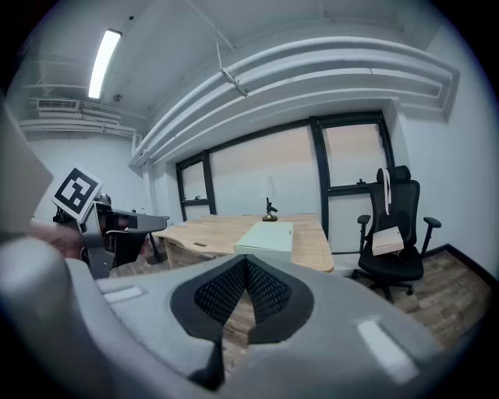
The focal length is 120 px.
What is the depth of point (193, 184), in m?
2.122
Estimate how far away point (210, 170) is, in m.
1.856
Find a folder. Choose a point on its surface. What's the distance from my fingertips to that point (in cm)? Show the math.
Where the fingertips would meet: at (240, 253), depth ≈ 10.7 cm
Folder: at (267, 234), depth ≈ 56.0 cm
Ahead = object depth − fingertip depth = 56.0 − 10.7 = 45.3 cm
Right of the fingertips ≈ 9.9 cm
Down from the fingertips ≈ 12.9 cm
Distance = √(ahead² + right² + down²) = √(45.3² + 9.9² + 12.9²) = 48.1 cm
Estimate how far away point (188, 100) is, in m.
0.882
